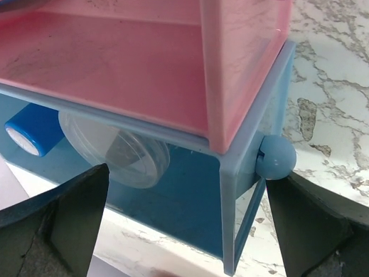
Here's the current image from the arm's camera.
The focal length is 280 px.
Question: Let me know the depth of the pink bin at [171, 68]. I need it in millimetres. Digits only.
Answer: 104

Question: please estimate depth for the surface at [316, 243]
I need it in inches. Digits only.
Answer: 3.5

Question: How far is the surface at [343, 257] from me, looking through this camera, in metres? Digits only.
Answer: 0.074

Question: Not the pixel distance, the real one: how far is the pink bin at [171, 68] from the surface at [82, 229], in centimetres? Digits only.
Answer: 7.3

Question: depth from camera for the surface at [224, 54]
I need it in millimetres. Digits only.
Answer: 61

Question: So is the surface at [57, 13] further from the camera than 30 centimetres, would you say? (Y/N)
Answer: N

